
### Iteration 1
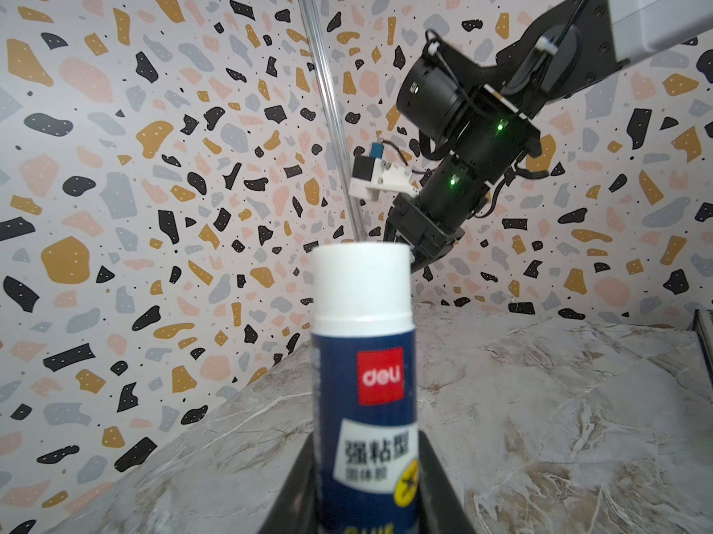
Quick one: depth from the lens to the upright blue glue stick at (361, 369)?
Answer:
about 0.061 m

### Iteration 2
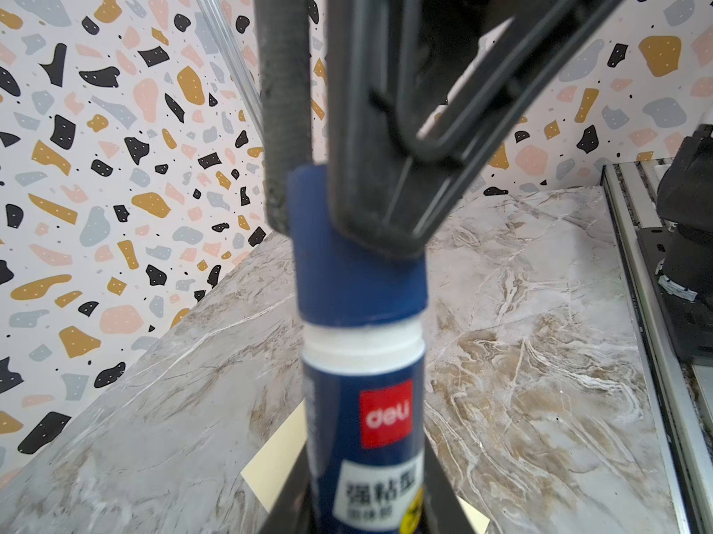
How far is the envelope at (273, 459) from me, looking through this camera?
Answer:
about 0.313 m

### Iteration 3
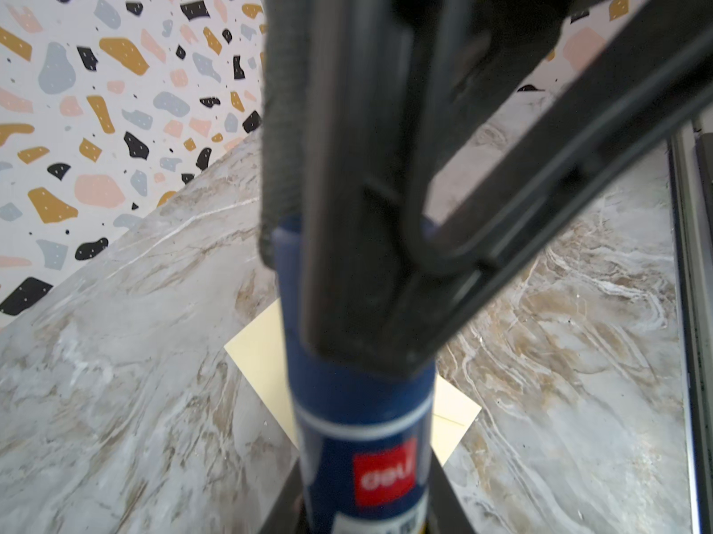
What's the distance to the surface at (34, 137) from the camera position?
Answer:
about 0.448 m
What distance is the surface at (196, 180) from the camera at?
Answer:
about 0.589 m
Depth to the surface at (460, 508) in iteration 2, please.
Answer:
about 0.057 m
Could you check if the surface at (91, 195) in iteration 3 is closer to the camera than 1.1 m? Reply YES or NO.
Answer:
YES

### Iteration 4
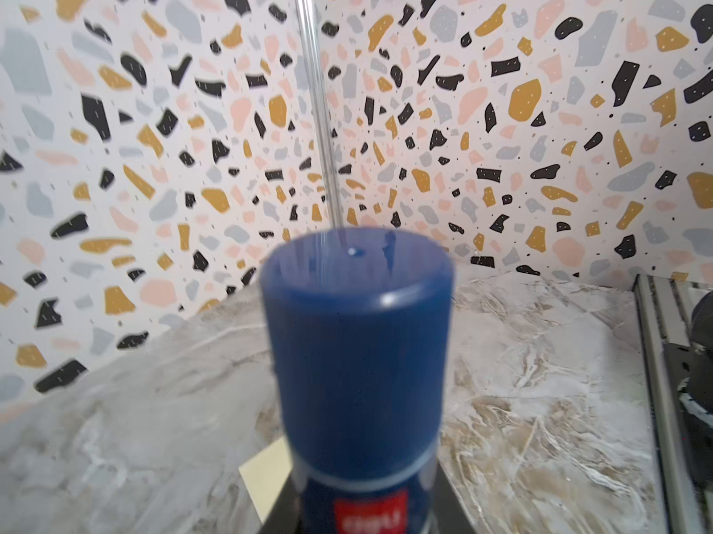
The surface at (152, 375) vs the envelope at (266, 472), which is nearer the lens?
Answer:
the envelope at (266, 472)
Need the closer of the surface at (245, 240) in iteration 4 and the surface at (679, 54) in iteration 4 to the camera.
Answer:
the surface at (679, 54) in iteration 4
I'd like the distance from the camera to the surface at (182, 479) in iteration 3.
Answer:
about 0.233 m
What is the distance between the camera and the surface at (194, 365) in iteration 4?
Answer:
about 0.481 m
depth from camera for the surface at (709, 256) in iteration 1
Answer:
about 0.476 m
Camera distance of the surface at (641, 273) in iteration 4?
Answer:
about 0.549 m
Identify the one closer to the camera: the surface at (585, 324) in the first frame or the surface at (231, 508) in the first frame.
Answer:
the surface at (231, 508) in the first frame
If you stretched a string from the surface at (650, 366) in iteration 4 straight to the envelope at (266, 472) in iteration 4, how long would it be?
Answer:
about 0.488 m
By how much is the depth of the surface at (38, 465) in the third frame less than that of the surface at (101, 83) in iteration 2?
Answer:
0.262 m
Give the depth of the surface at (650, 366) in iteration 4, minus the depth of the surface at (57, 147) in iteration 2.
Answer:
-0.126 m
